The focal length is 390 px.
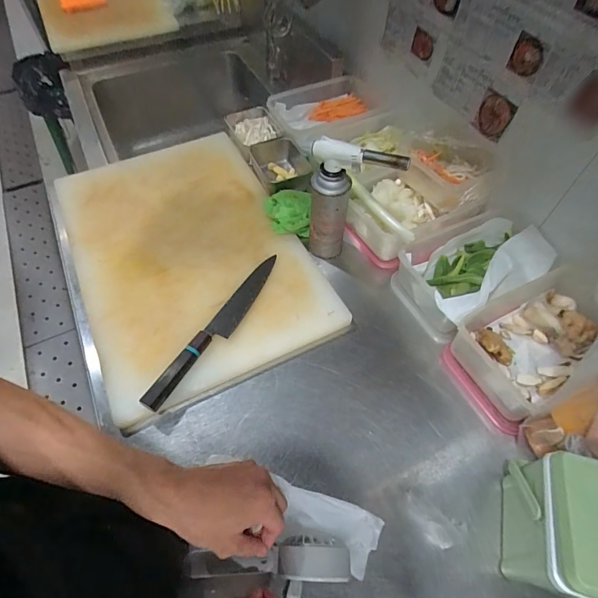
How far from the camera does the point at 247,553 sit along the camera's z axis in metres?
0.40

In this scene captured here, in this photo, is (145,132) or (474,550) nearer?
(474,550)

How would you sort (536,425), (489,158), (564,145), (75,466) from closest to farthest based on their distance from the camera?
(75,466) → (536,425) → (564,145) → (489,158)

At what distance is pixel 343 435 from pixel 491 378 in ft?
0.77

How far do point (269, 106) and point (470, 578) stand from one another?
0.92 metres

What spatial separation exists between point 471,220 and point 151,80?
1.11m

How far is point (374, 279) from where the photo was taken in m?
0.73

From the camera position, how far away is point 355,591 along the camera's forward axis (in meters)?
0.46

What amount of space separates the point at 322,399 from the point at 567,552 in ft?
1.07

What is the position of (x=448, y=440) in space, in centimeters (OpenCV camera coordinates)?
(21.8, 20.7, 56.1)

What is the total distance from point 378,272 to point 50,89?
1.54 metres

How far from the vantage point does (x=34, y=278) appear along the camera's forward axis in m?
1.67

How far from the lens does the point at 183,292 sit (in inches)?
26.04

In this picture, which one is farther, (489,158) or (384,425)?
(489,158)

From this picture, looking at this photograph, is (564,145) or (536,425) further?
(564,145)

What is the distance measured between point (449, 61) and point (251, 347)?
25.48 inches

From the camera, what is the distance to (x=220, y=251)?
721 mm

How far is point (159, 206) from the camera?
768mm

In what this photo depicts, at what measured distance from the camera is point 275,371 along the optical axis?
24.10 inches

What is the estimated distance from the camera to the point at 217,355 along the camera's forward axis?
1.974ft

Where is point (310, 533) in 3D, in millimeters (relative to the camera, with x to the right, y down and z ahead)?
(14, 268, 438)

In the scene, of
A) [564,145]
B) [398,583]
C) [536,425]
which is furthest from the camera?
[564,145]

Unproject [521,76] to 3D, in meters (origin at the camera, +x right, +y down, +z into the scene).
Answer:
(0.357, -0.358, 0.621)
